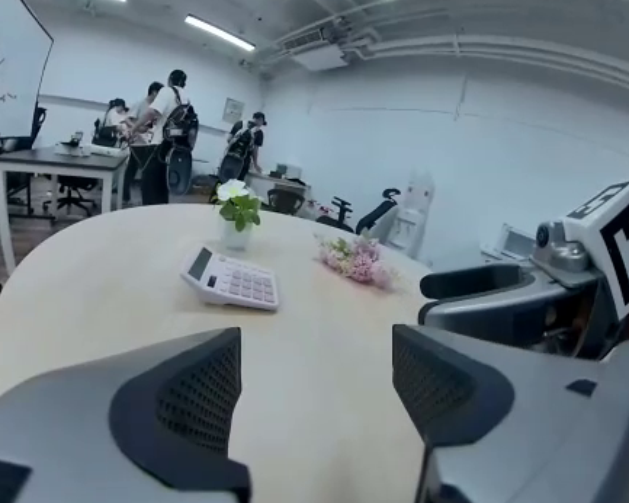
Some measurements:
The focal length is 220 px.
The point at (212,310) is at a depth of 29 centimetres.
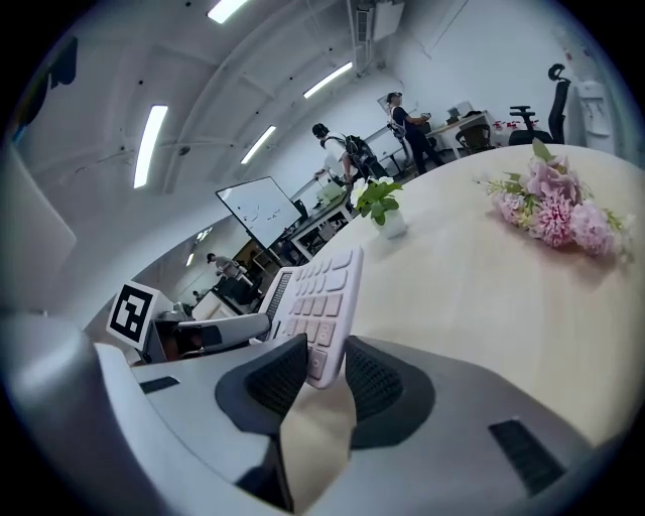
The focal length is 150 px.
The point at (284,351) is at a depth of 8 centimetres.
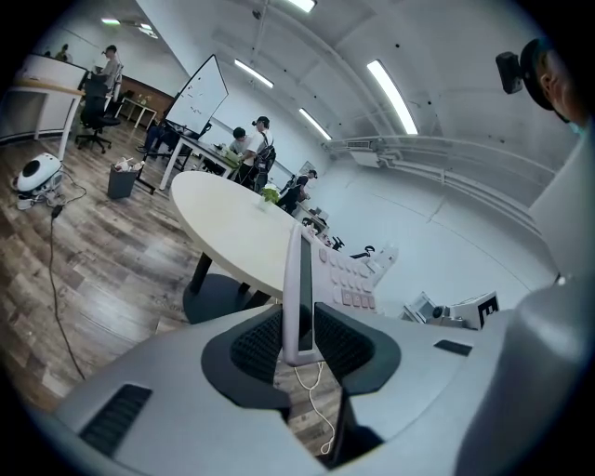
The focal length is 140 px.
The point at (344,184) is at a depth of 446 centimetres.
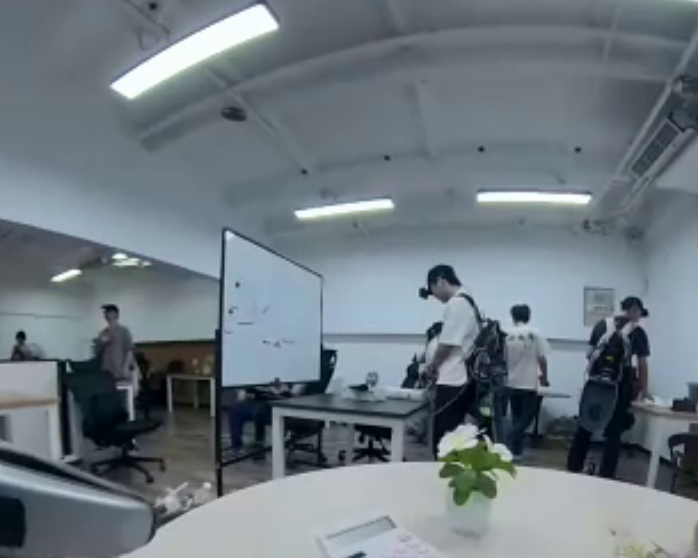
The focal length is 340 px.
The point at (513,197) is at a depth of 390 centimetres.
